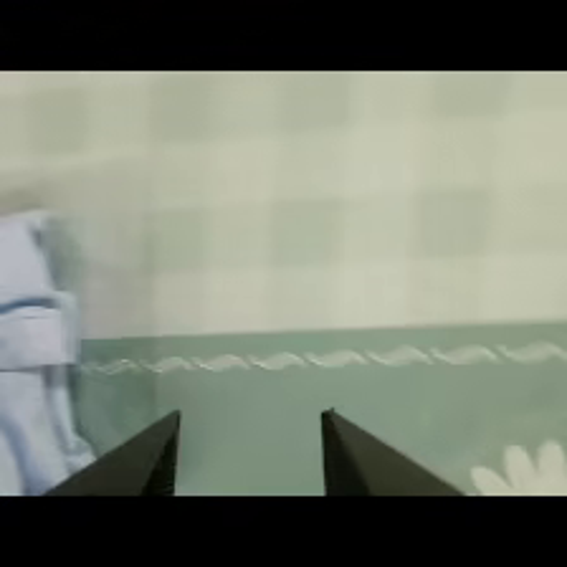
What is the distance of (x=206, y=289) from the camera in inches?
14.16

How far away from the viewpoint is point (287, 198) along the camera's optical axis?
1.118 ft

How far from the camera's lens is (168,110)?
345 millimetres

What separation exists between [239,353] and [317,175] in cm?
11.7

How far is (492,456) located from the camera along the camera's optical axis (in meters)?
0.34

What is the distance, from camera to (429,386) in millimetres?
341

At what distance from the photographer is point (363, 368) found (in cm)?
34.7

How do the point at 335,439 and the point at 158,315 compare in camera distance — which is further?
the point at 158,315

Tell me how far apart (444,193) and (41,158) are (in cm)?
24.4

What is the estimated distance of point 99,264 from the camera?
0.37 meters

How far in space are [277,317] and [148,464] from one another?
0.694 feet

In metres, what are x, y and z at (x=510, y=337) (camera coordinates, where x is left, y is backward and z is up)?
(-0.148, -0.327, -0.013)

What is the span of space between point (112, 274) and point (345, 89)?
0.18m

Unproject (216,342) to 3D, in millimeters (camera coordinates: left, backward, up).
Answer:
(19, -364, -18)

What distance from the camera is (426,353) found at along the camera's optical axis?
338mm

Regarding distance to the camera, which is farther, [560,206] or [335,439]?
[560,206]

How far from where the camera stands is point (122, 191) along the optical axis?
35.7 centimetres

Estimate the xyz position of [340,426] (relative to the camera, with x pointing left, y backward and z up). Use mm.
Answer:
(-29, -179, -34)

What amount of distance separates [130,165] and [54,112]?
2.34 inches

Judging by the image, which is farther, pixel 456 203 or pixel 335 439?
pixel 456 203

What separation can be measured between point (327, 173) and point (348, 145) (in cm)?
1.9
